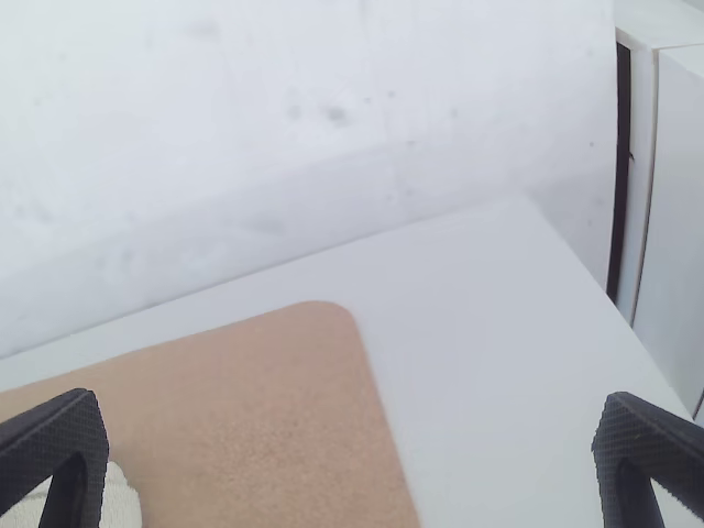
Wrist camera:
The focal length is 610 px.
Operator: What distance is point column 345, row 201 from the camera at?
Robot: Looks like 80.7 cm.
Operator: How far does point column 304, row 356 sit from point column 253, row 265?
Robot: Just about 43.3 cm.
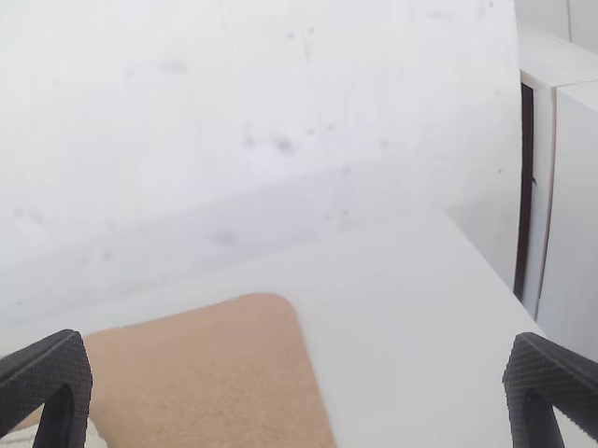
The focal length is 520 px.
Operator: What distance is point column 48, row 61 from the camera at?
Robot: Looks like 58.3 cm.
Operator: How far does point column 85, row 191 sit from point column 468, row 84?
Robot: Just about 61.4 cm.
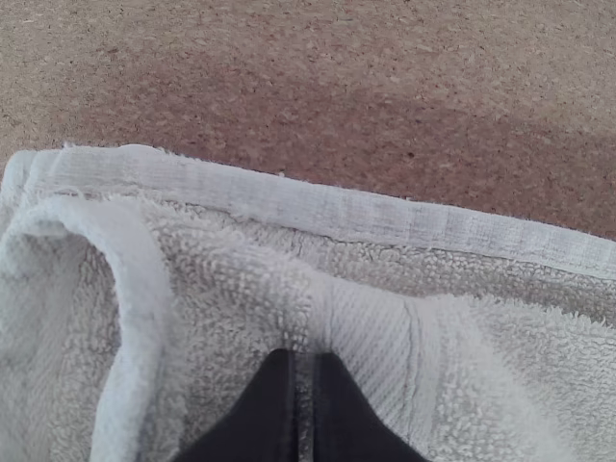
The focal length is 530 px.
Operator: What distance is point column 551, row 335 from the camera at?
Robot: Looks like 11.8 cm.
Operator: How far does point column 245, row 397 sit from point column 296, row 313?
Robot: Just about 3.5 cm.
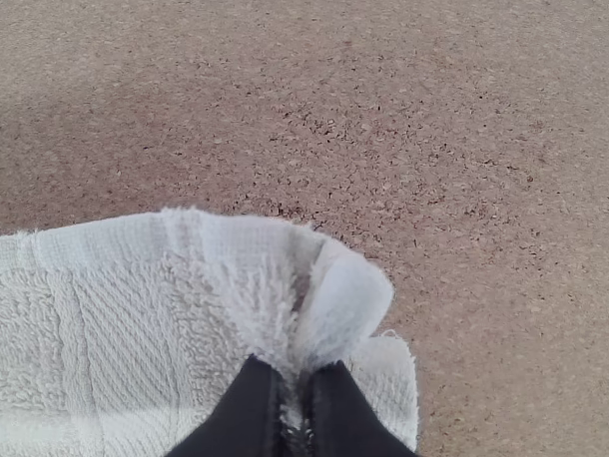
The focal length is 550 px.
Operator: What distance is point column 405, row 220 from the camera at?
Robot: Looks like 14.4 cm.
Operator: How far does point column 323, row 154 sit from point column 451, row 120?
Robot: Just about 3.7 cm.
